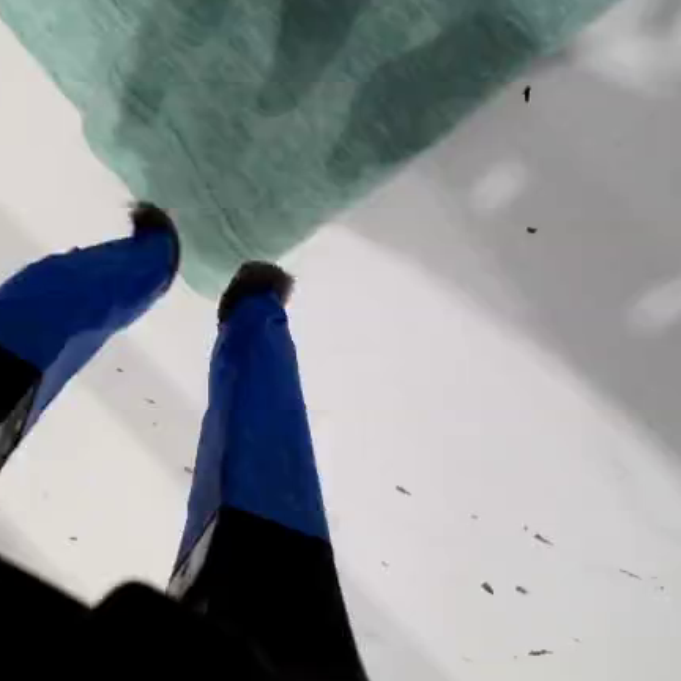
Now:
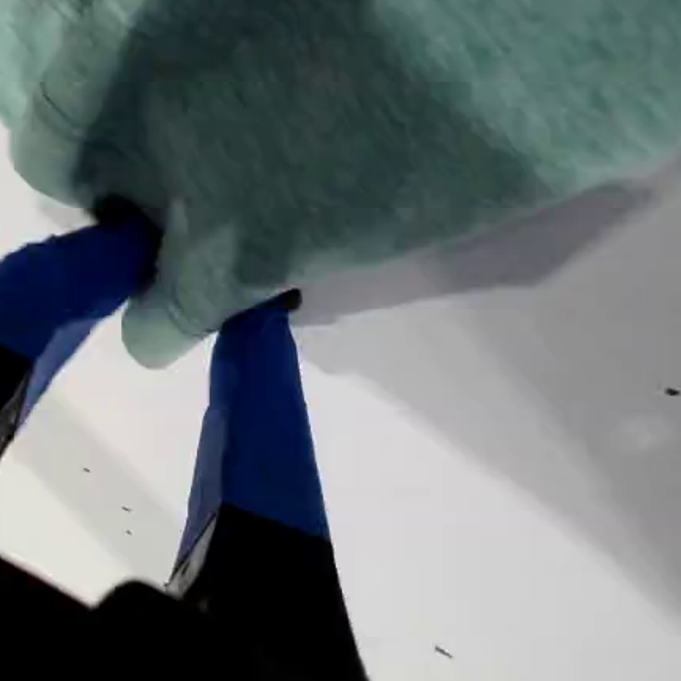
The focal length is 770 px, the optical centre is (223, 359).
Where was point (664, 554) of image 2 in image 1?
[588, 370]
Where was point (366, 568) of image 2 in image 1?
[353, 427]
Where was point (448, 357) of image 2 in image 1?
[403, 210]
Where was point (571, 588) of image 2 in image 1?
[519, 418]
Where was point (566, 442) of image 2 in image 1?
[500, 274]
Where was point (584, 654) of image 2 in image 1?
[536, 484]
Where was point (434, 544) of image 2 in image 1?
[406, 394]
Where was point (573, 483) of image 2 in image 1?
[509, 313]
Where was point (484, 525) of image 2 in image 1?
[445, 368]
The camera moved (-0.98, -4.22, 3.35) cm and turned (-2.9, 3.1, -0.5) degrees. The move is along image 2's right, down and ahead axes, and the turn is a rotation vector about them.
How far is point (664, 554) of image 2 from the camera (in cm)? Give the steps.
Match in image 1: (588, 370)
Lens distortion: small
With the camera's turn undone = (588, 370) rotated by (2.9, -3.1, 0.5) degrees = (538, 334)
Parallax in y = 334 - 554 = -220 px
Pixels from centre = 334 - 359 = -25 px
Depth = (focal length · move down - pixels from centre · move ahead) / parallax = (770 · (-4.22) - (-25) · 3.35) / (-220) = (-3249.4 - (-83.75)) / (-220) = -3165.65 / (-220) = 14.4 cm
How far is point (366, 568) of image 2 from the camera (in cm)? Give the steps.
Match in image 1: (353, 427)
Lens distortion: small
With the camera's turn undone = (353, 427) rotated by (2.9, -3.1, 0.5) degrees = (310, 388)
Parallax in y = 388 - 568 = -180 px
Pixels from centre = 388 - 359 = 29 px
Depth = (focal length · move down - pixels from centre · move ahead) / parallax = (770 · (-4.22) - 29 · 3.35) / (-180) = (-3249.4 - 97.15) / (-180) = -3346.55 / (-180) = 18.6 cm
